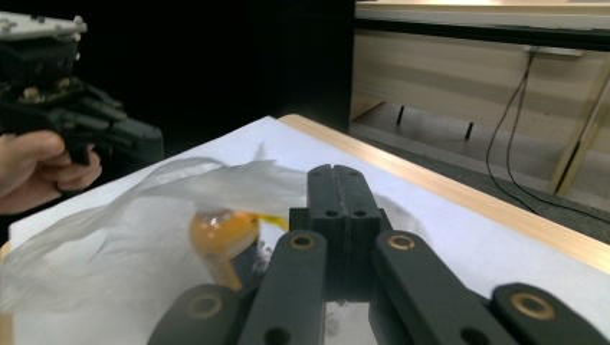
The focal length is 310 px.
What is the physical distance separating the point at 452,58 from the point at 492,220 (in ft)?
4.026

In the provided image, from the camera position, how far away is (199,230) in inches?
9.82

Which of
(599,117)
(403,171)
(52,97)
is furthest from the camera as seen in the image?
(599,117)

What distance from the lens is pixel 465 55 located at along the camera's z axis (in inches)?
53.45

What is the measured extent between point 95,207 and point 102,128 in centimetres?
33.7

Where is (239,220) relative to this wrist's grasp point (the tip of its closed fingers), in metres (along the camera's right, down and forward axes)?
(-0.061, 0.033, 0.139)

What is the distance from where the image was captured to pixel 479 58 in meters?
1.324

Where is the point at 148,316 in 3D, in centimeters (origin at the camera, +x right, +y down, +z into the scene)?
(-17.1, 16.0, 34.2)

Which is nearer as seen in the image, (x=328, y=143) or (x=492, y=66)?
(x=328, y=143)

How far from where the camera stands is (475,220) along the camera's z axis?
1.330 feet

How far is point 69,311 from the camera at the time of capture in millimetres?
359

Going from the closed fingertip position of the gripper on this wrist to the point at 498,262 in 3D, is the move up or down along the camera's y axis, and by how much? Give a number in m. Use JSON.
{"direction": "down", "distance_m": 0.095}

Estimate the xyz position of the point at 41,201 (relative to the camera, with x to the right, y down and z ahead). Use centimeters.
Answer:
(-26.4, 3.0, 31.1)

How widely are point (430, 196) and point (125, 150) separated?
0.388m

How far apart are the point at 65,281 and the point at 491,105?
156.6 centimetres

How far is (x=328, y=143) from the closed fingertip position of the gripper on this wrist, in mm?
523

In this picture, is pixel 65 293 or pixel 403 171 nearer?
pixel 65 293

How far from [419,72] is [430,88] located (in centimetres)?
9.6

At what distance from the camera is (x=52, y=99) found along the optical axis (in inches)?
9.96

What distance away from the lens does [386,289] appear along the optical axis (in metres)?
0.064

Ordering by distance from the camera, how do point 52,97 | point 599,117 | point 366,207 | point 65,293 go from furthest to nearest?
1. point 599,117
2. point 65,293
3. point 52,97
4. point 366,207

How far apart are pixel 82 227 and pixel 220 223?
1.082 feet

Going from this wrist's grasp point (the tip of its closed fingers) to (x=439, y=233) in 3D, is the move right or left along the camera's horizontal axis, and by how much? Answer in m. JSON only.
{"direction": "right", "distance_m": 0.162}

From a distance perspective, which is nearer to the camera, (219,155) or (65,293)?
(65,293)

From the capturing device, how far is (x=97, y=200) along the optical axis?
534mm

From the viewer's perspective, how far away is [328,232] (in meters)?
0.081

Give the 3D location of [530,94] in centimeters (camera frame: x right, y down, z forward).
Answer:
(91.9, -31.8, 126.4)
